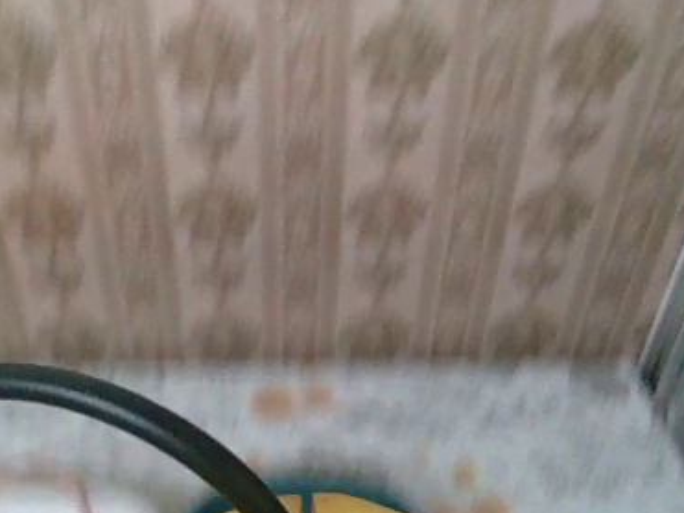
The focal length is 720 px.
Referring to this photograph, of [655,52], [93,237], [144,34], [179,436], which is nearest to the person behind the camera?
[179,436]

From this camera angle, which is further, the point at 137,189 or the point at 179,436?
the point at 137,189

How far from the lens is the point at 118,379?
0.652 meters

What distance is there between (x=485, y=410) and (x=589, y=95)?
0.279m

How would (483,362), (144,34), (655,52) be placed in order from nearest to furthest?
(144,34) < (655,52) < (483,362)

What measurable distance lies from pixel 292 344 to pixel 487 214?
0.708ft

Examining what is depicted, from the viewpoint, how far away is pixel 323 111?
0.546 m

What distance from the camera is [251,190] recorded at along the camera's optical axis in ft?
1.904

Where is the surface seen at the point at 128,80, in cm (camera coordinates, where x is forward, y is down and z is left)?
(51.7, -12.9, 15.7)

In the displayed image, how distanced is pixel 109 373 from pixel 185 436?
0.631m

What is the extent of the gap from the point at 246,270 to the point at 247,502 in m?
0.559

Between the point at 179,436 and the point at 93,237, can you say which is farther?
the point at 93,237

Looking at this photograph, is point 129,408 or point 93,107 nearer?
point 129,408

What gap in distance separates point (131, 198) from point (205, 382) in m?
0.186

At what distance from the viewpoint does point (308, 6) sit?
499mm

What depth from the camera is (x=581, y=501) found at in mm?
574

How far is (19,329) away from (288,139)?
1.018ft

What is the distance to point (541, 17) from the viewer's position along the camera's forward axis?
1.697ft

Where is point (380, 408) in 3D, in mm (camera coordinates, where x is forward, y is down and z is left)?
(639, 134, -33)

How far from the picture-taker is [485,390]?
2.182ft

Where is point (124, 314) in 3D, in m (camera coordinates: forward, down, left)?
(0.641, 0.053, 0.197)

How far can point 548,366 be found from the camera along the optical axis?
0.695 meters

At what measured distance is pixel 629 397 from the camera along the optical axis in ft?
2.187
